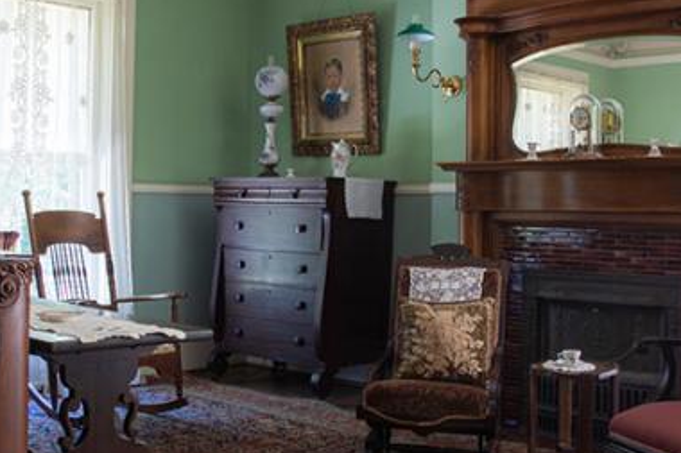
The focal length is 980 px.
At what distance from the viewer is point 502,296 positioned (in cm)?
451

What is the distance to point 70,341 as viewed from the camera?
2.70m

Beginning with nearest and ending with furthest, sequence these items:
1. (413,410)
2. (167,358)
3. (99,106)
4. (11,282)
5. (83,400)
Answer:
(11,282) → (83,400) → (413,410) → (167,358) → (99,106)

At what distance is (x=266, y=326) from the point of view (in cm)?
628

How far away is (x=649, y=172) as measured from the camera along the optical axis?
4797 millimetres

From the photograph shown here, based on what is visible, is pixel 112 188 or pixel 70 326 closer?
pixel 70 326

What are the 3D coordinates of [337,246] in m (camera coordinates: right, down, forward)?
(-0.02, 0.12, 6.04)

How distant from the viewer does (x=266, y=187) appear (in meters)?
6.27

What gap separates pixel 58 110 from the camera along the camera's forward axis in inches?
239

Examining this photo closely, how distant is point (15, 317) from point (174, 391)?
147 inches

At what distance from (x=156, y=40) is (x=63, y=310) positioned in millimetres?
3654

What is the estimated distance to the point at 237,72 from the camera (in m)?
7.25

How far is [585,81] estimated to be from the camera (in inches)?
205

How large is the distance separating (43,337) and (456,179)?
10.9ft

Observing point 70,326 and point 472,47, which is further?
point 472,47

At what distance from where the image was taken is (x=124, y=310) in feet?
21.1

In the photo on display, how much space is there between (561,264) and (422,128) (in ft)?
4.94

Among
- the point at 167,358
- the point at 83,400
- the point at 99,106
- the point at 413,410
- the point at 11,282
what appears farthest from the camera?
the point at 99,106

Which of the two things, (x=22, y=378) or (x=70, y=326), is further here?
(x=70, y=326)

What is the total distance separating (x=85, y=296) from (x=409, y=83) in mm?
2468

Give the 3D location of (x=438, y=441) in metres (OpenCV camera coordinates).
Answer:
(0.48, 1.07, 4.96)

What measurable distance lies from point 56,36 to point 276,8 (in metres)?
1.83

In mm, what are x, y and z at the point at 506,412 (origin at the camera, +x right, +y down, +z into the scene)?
(876, 996, 5361)
